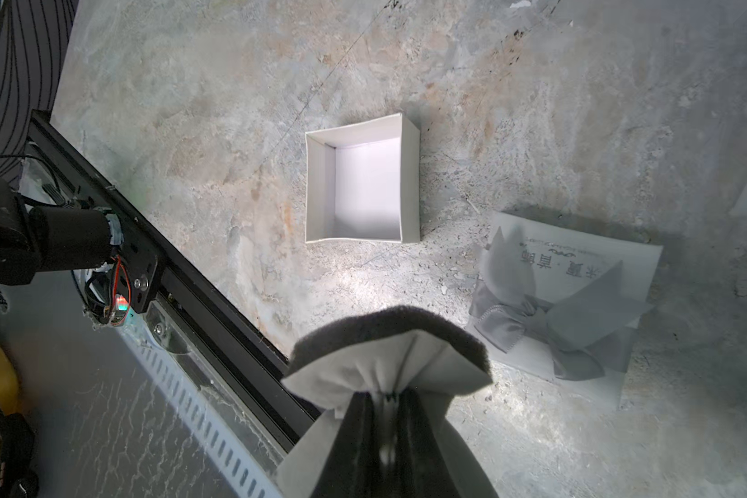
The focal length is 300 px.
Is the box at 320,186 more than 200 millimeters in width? no
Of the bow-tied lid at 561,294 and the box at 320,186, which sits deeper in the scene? the box
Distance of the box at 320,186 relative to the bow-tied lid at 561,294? around 16.8 centimeters
